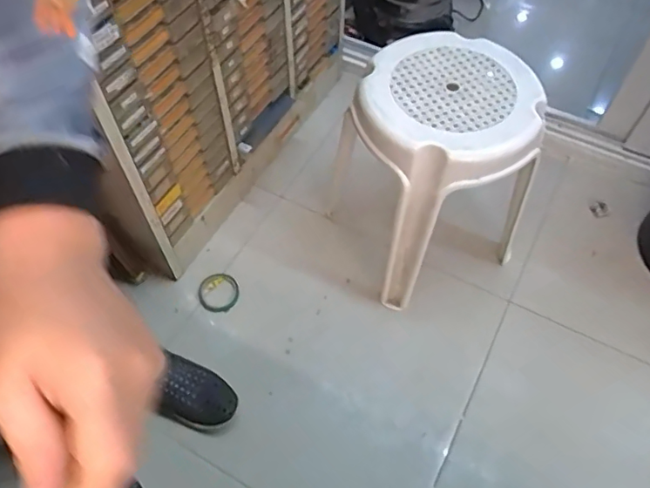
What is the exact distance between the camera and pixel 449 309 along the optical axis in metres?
1.17

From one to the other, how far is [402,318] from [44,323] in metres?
0.94

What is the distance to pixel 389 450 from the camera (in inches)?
39.28

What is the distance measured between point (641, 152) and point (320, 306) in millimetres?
915

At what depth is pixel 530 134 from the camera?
2.740 ft

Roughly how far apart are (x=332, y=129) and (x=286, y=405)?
796mm

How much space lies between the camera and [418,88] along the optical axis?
2.938 ft

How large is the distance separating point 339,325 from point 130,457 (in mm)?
902

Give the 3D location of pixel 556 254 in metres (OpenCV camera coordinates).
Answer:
(0.549, 0.024, 1.241)

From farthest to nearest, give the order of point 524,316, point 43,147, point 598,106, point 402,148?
point 598,106 → point 524,316 → point 402,148 → point 43,147

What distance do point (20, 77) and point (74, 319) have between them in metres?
0.17

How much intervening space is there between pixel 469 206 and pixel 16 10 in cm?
112.4

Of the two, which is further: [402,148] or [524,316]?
[524,316]

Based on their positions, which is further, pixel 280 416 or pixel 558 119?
pixel 558 119

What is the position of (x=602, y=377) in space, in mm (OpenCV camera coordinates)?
(609, 293, 1148)

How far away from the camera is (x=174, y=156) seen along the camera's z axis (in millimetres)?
1003

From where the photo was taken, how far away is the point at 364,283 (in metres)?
1.17

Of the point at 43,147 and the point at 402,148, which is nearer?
the point at 43,147

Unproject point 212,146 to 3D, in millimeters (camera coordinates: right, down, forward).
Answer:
(-233, -201, 1082)

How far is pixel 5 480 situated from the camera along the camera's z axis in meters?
0.95

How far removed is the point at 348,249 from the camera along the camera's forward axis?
4.052 feet

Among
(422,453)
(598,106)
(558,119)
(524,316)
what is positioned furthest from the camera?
(598,106)

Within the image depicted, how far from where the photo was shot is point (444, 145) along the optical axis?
81.2cm
